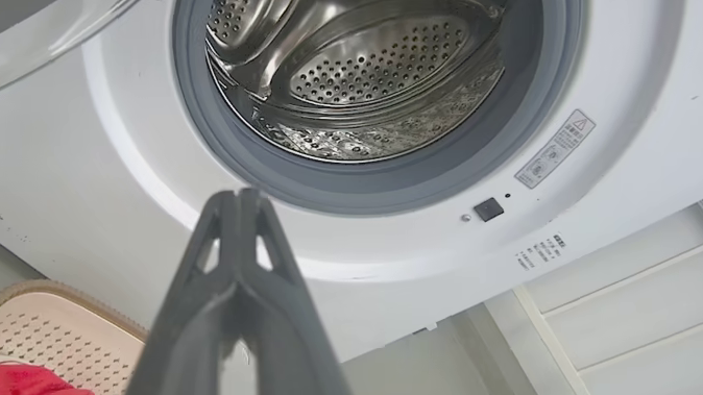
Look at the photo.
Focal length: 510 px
Q1. What's the distance from my viewpoint to the spot at <5, 227> (cm)? Digits only.
A1. 53.0

Q2. the spot at <530, 123> or the spot at <143, 284> nearer to camera
A2. spot at <530, 123>

Q3. Under 98 cm from the camera, the spot at <685, 244>?
A3. no

